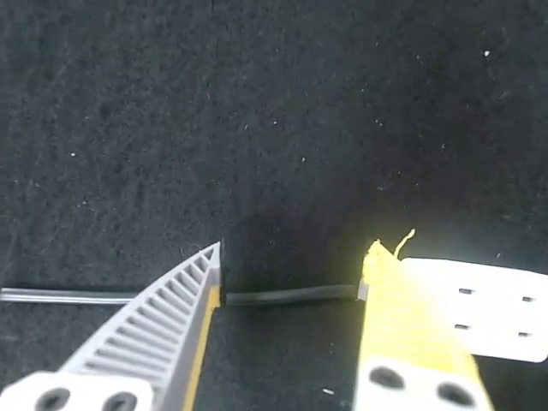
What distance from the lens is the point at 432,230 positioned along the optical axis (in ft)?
0.499

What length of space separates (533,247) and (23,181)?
7.69 inches

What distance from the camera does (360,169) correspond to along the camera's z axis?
0.498 feet

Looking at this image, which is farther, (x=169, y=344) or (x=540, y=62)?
(x=540, y=62)

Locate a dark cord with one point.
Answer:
(291, 295)

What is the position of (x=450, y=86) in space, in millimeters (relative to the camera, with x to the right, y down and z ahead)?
(75, -46, 157)

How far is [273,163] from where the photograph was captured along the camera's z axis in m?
0.149

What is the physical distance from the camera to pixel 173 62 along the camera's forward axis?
0.149 m

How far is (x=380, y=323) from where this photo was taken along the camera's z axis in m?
0.095

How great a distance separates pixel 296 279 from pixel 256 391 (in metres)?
0.043

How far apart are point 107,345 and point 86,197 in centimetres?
7.5

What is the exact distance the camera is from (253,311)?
0.144 m

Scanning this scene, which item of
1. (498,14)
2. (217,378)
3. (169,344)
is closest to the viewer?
(169,344)

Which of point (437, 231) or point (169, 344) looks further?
point (437, 231)

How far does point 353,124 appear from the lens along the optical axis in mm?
153

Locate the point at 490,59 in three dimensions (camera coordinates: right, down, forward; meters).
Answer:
(0.093, -0.058, 0.160)

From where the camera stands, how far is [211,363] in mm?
142

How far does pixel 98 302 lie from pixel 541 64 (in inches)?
7.83
